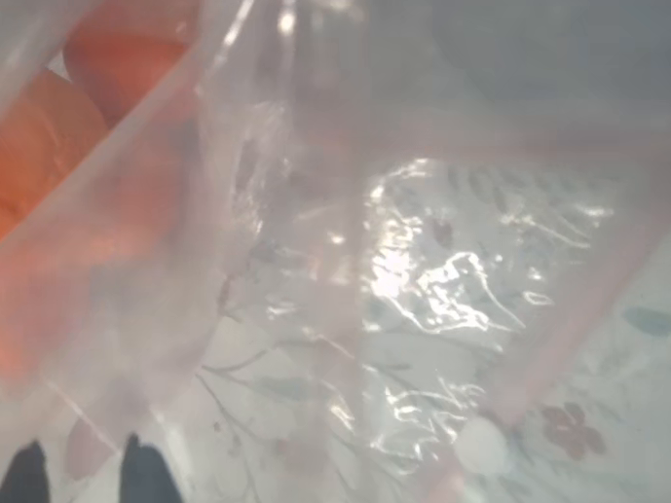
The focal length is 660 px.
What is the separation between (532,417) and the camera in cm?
24.1

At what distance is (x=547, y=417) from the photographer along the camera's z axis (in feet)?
0.789

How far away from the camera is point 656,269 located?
23.2cm

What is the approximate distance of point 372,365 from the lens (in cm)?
25.4

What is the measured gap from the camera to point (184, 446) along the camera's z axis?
0.272 m

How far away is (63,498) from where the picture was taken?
10.96 inches

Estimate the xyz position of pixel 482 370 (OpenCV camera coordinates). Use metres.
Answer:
(0.040, 0.032, 0.244)

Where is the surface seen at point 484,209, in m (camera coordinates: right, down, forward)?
(0.044, -0.015, 0.246)

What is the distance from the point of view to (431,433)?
0.816 feet

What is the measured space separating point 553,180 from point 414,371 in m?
0.072

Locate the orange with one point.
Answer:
(26, 164)

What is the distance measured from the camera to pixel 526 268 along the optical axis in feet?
0.791

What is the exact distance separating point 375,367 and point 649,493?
0.073m

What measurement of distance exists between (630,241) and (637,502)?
0.066 meters
